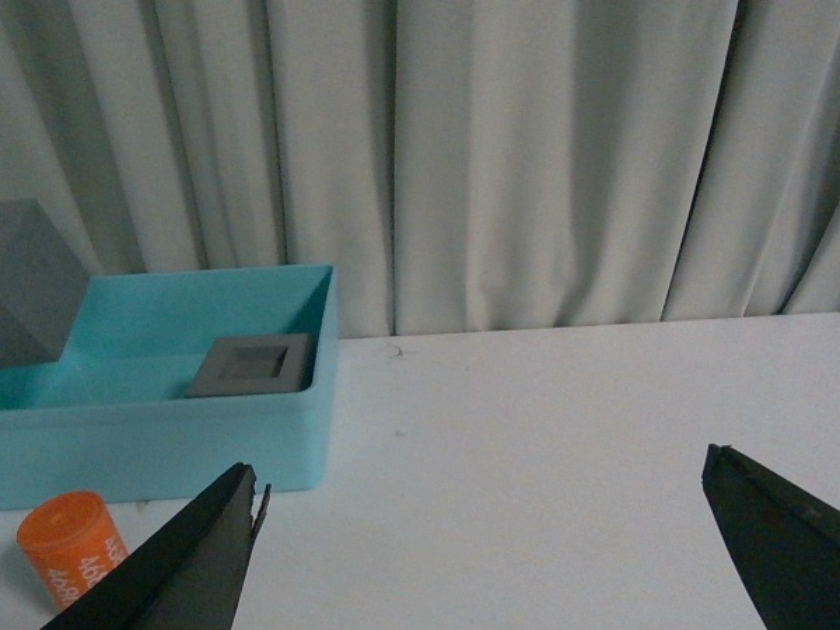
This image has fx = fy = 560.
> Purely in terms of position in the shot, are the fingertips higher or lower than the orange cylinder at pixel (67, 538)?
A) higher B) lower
A
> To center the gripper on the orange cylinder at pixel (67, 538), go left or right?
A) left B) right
A
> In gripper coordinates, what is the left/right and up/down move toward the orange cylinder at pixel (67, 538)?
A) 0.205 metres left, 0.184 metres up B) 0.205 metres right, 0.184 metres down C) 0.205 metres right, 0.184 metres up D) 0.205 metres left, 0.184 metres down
D
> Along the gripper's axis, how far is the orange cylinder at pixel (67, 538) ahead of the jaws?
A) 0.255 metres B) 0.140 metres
B
